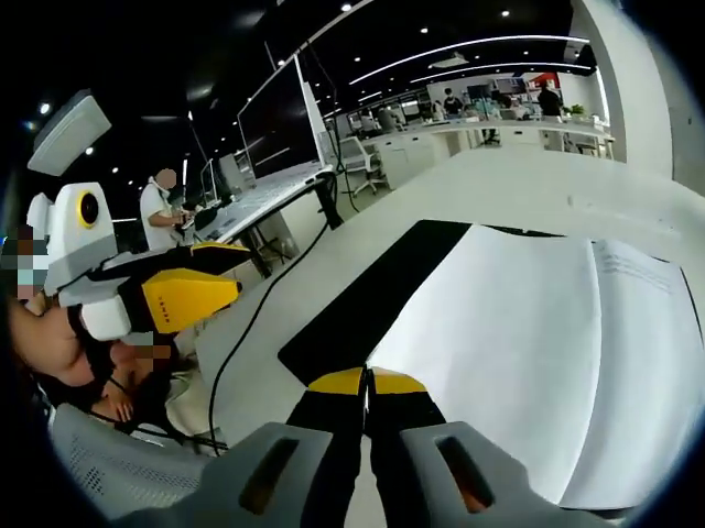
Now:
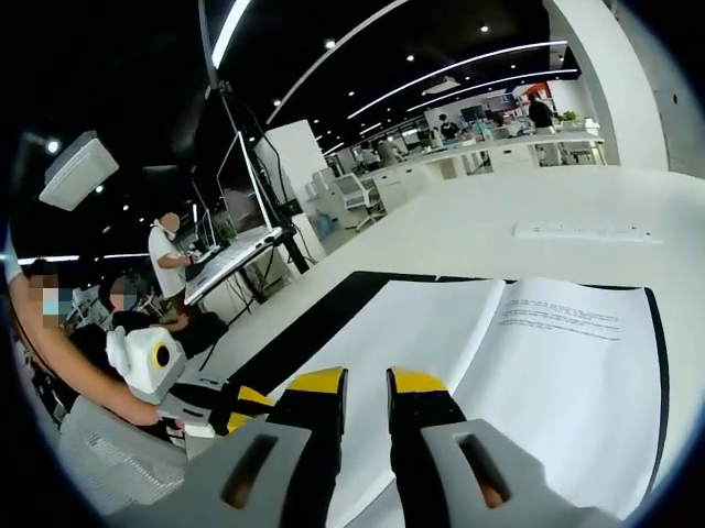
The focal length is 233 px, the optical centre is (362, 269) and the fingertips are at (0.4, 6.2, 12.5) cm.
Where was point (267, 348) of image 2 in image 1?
[341, 297]
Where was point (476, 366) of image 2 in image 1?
[606, 303]
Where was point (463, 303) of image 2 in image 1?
[565, 253]
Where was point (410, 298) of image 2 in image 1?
[502, 247]
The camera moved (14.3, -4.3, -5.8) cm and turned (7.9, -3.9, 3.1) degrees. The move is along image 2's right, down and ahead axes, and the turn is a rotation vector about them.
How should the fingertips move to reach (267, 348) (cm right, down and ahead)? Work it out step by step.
Match in image 1: (341, 297)
Lens distortion: too large to triangulate
Depth ≈ 33.2 cm
Right of the camera ≈ -15.1 cm
Down from the camera ≈ 12.5 cm
Offset = (right, down, depth) - fingertips = (-15.1, 12.5, 33.2) - (0.4, 6.2, 12.5) = (-15.5, 6.3, 20.7) cm
Would closing now pinch that exact spot? no
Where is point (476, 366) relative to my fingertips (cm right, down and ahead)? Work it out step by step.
Match in image 1: (606, 303)
Lens distortion: too large to triangulate
Depth ≈ 15.9 cm
Right of the camera ≈ 9.1 cm
Down from the camera ≈ 7.8 cm
Offset = (right, down, depth) - fingertips = (9.1, 7.8, 15.9) - (0.4, 6.2, 12.5) = (8.7, 1.6, 3.4) cm
Would closing now pinch that exact spot? no
